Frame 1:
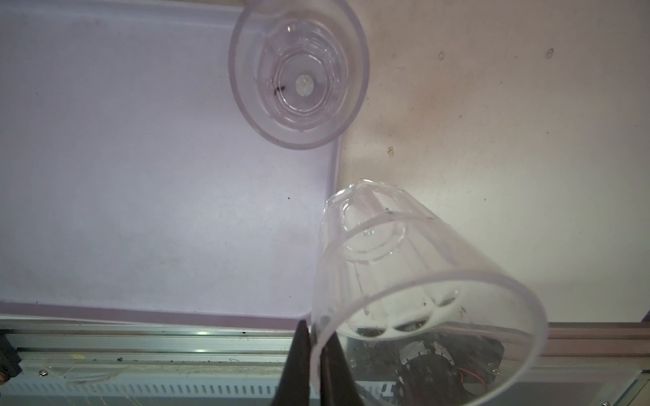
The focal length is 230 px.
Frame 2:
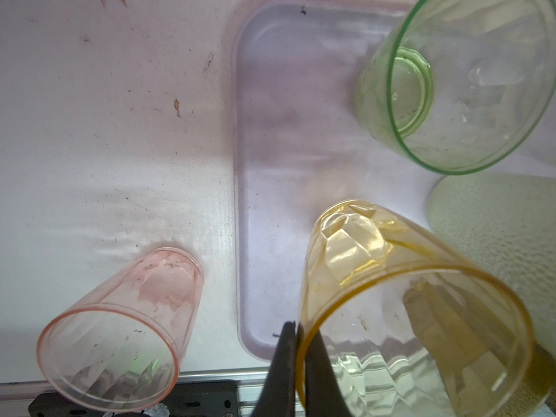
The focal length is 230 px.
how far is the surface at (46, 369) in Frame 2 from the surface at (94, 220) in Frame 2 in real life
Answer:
about 0.093 m
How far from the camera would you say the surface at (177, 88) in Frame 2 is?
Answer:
about 0.163 m
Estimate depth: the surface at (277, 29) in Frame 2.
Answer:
about 0.149 m
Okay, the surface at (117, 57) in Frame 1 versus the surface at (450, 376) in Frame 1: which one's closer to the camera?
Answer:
the surface at (117, 57) in Frame 1
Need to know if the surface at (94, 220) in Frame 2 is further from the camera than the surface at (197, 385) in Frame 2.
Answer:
no
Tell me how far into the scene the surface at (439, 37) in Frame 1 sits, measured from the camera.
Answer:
about 0.164 m
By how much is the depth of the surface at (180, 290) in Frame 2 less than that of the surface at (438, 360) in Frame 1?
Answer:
0.049 m
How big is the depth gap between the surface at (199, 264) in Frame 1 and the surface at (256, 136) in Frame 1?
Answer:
about 0.046 m
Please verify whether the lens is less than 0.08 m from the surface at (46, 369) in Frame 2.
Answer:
no
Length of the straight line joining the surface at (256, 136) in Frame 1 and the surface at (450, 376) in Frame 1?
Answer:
about 0.262 m
